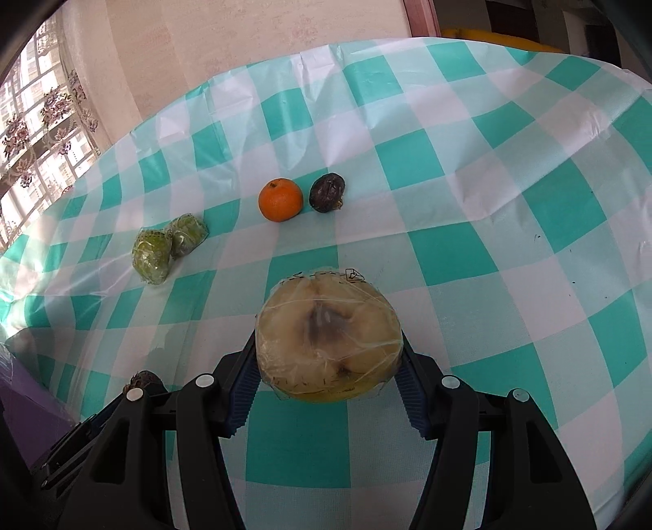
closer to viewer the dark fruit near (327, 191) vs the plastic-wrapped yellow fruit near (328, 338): plastic-wrapped yellow fruit
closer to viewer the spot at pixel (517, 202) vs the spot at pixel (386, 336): spot at pixel (386, 336)
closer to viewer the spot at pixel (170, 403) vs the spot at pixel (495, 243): spot at pixel (170, 403)
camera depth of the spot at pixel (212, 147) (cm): 27.3
